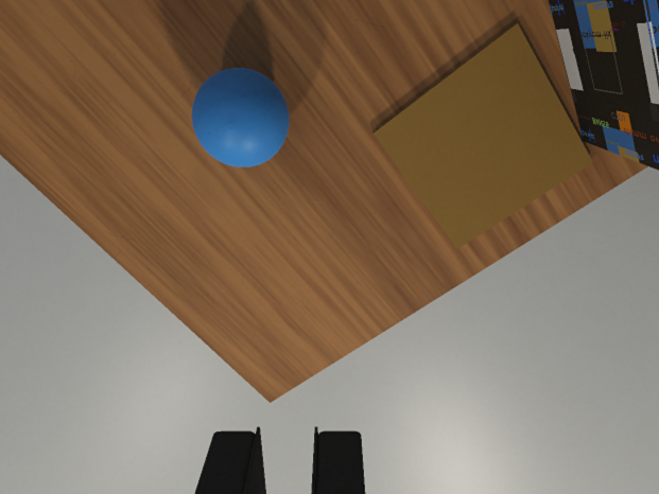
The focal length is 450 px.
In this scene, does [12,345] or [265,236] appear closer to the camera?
[265,236]

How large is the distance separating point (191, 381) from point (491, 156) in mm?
228

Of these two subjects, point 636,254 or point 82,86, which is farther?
point 636,254

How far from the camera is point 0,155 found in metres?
0.234

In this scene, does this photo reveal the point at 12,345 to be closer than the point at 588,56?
No

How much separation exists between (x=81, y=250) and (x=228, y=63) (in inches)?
5.36

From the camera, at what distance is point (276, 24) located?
0.674ft

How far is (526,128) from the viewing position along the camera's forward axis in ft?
0.720

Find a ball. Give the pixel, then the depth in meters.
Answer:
(240, 117), 0.181 meters

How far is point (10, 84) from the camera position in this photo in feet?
0.714

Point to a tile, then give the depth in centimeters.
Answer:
[485,139], 22.2 centimeters

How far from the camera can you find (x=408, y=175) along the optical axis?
0.230 m

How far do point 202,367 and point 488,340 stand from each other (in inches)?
7.16

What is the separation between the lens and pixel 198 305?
268 millimetres

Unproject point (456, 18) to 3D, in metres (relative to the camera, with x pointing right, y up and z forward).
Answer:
(0.058, 0.104, 0.203)

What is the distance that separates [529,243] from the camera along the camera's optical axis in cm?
25.0

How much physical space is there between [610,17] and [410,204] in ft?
0.375

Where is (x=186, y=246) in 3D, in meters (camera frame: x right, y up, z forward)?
(-0.080, 0.000, 0.252)

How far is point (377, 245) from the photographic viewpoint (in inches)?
9.84
